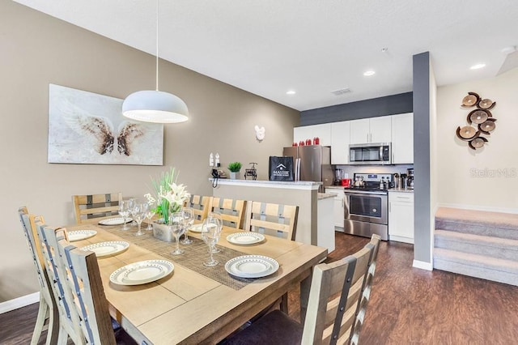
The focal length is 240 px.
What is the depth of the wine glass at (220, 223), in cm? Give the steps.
Opposite edges: (214, 212), (218, 253)
Real size: about 22.0 cm
Apparent size = sqrt((218 - 214)^2 + (253 - 212)^2) = 41 px
Depth = focal length * real size / apparent size = 240 * 22.0 / 41 = 128.8 cm
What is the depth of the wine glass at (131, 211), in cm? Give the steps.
Opposite edges: (132, 197), (131, 221)
Real size: about 18.5 cm
Apparent size = sqrt((132 - 131)^2 + (221 - 197)^2) = 24 px
Depth = focal length * real size / apparent size = 240 * 18.5 / 24 = 185.0 cm
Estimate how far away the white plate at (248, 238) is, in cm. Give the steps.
Opposite edges: (226, 238), (265, 238)
Real size: about 26.8 cm
Apparent size = 265 - 226 = 39 px
Depth = focal length * real size / apparent size = 240 * 26.8 / 39 = 164.9 cm
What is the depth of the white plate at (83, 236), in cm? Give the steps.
Opposite edges: (67, 236), (97, 232)
Real size: about 21.0 cm
Apparent size = sqrt((97 - 67)^2 + (236 - 232)^2) = 30 px
Depth = focal length * real size / apparent size = 240 * 21.0 / 30 = 168.0 cm
